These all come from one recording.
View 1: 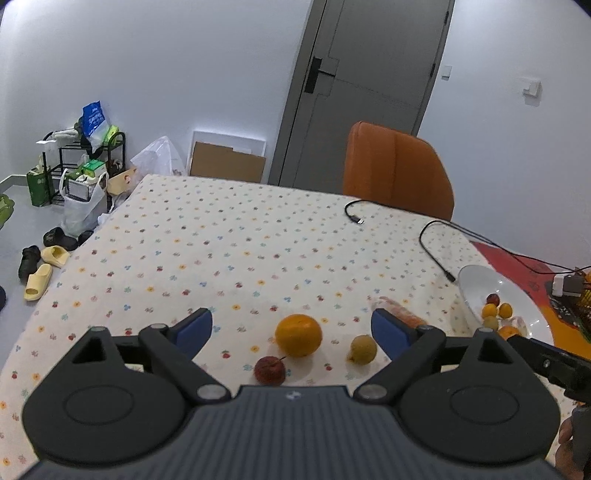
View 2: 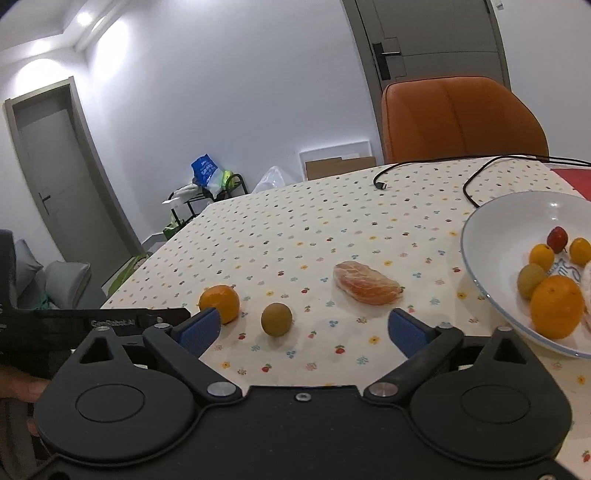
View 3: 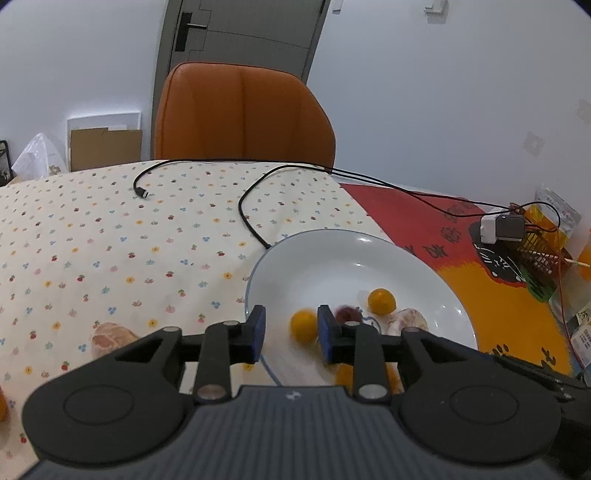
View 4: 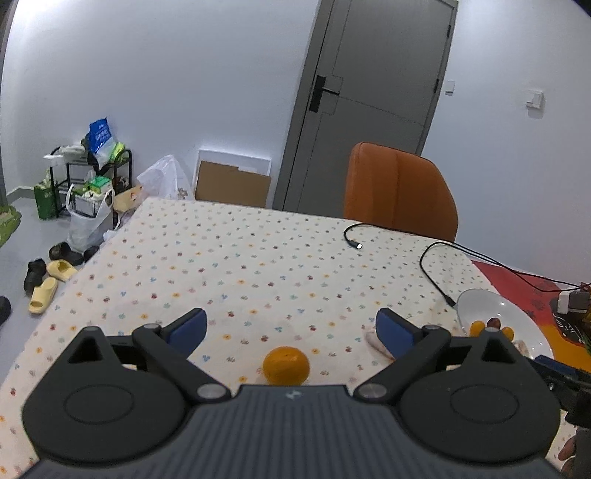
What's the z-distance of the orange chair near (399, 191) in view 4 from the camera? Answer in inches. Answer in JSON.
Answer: {"answer_in": 27.9}
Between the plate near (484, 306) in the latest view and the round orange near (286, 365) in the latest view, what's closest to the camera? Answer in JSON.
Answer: {"answer": "round orange"}
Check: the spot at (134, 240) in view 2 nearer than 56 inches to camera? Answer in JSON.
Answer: {"answer": false}
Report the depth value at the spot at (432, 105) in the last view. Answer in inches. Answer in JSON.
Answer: {"answer_in": 55.6}
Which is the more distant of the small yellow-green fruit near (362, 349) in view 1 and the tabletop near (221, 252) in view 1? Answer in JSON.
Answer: {"answer": "tabletop"}
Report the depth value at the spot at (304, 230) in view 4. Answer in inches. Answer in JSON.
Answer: {"answer_in": 18.3}
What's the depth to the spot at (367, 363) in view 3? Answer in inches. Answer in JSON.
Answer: {"answer_in": 2.9}
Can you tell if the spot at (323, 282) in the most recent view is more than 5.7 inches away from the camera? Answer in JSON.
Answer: {"answer": true}
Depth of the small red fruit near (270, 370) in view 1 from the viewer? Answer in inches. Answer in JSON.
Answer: {"answer_in": 7.3}
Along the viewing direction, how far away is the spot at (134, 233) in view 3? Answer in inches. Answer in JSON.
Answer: {"answer_in": 9.6}
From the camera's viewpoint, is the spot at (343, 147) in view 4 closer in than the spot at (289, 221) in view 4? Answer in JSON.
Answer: {"answer": false}
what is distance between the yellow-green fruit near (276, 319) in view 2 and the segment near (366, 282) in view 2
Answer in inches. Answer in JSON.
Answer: {"answer_in": 2.9}
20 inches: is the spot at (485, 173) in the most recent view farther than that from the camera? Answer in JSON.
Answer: {"answer": true}
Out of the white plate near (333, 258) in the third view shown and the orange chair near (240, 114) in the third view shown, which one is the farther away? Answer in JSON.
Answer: {"answer": "orange chair"}
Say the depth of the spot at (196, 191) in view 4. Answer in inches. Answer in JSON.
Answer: {"answer_in": 61.6}
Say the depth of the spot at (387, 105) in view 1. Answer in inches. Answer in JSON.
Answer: {"answer_in": 57.3}
